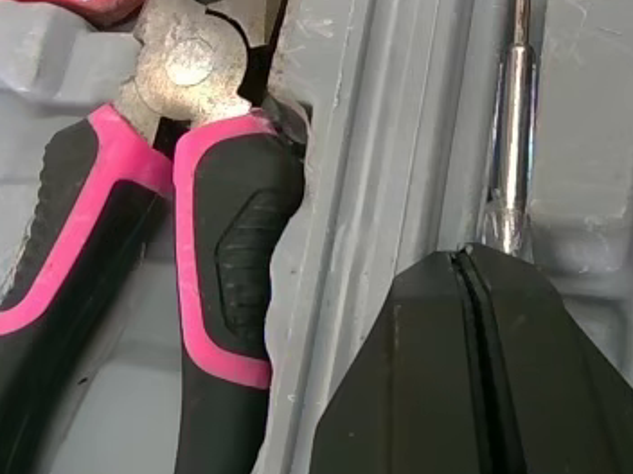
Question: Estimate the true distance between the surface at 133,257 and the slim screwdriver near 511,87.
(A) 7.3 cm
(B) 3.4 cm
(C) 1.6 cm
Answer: (A)

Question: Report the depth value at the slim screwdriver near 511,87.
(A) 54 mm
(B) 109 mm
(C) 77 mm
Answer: (B)

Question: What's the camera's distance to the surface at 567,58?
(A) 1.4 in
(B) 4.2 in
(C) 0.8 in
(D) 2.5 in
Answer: (B)

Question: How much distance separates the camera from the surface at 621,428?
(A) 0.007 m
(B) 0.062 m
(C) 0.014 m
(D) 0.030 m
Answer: (B)

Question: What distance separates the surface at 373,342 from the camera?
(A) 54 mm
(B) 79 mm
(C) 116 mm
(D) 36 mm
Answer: (B)

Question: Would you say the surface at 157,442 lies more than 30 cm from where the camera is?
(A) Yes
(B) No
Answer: (B)

